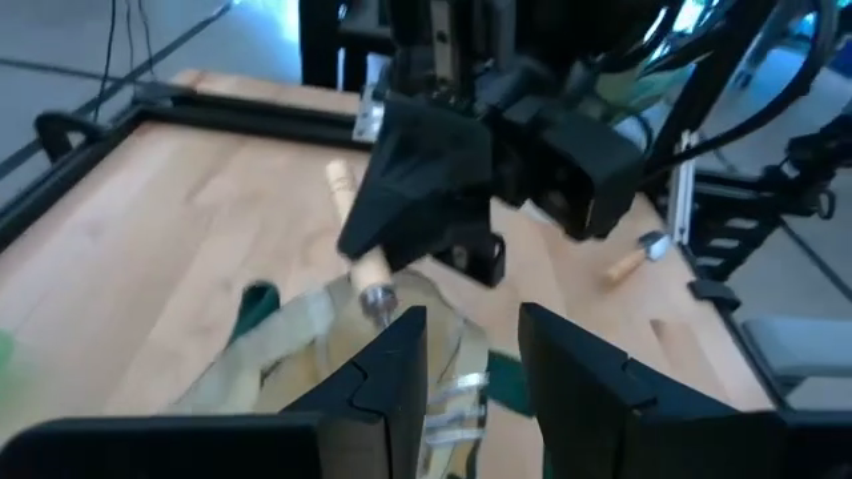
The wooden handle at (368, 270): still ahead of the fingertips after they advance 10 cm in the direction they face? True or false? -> false
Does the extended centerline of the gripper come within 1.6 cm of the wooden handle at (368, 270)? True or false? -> false
